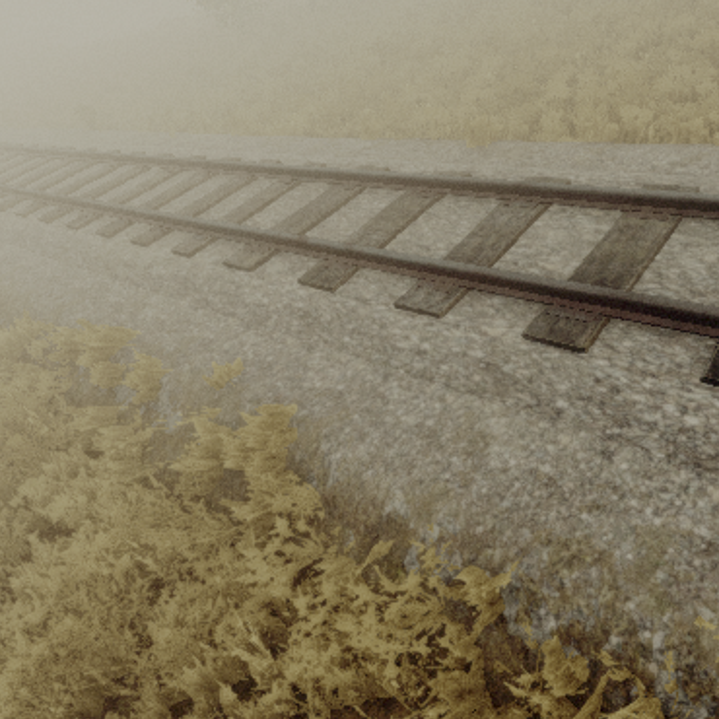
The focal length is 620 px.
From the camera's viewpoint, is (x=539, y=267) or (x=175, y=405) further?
(x=175, y=405)

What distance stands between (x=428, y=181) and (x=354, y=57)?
395 inches

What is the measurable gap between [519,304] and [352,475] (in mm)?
1954

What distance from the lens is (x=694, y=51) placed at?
9.17 meters

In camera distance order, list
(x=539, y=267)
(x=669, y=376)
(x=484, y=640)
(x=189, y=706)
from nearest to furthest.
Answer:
(x=484, y=640)
(x=669, y=376)
(x=189, y=706)
(x=539, y=267)

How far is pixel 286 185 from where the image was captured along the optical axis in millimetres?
8939

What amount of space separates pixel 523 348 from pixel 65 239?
8.18 meters

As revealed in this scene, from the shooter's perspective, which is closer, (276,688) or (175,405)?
(276,688)

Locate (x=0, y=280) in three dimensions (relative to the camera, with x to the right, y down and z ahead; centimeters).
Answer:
(-519, -123, 1012)

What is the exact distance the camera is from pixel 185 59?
23.2 m

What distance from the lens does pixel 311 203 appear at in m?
8.15

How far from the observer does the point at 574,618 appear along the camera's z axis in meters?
3.43

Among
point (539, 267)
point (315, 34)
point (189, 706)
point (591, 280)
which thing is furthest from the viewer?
point (315, 34)

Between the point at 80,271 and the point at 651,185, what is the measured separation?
7691 mm

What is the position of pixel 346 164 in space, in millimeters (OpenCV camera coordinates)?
(-147, -2886, 9053)

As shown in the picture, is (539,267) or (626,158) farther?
(626,158)

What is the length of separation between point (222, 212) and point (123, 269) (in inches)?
58.5

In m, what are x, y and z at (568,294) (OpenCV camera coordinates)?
(1.69, -0.53, 4.77)

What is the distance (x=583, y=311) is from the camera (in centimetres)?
466

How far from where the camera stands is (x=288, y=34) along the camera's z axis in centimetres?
2135

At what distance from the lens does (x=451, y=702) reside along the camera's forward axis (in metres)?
3.34

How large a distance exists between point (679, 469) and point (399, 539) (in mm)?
1880

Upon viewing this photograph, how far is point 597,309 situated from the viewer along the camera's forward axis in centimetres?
460
